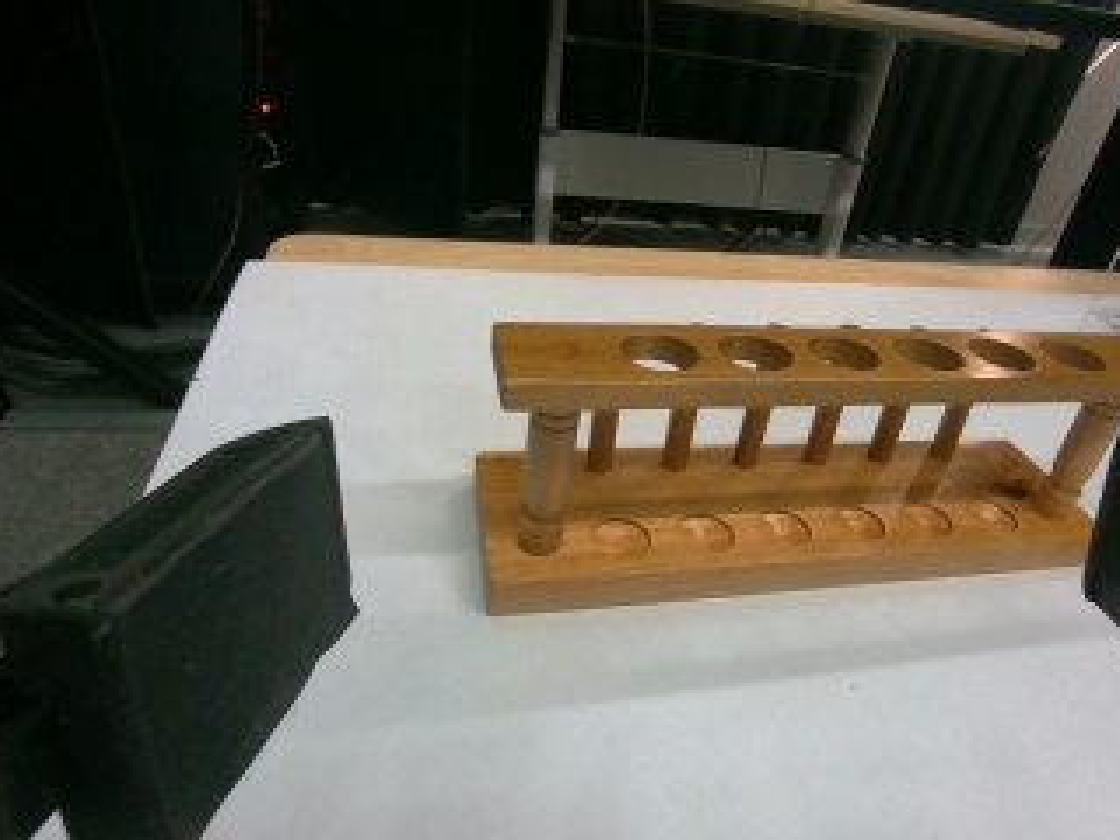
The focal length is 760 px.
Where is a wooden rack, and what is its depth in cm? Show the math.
Location: (621, 526)
Edge pixels: (477, 466), (1090, 474)
Apparent size = √((1090 − 477)² + (474 − 466)²) = 613 px
Physical size ≈ 23.1 cm
Depth = focal length × physical size ÷ apparent size = 760 × 23.1 ÷ 613 = 28.6 cm
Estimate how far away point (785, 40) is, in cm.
205.4
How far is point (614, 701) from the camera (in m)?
0.219
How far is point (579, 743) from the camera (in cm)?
20.6
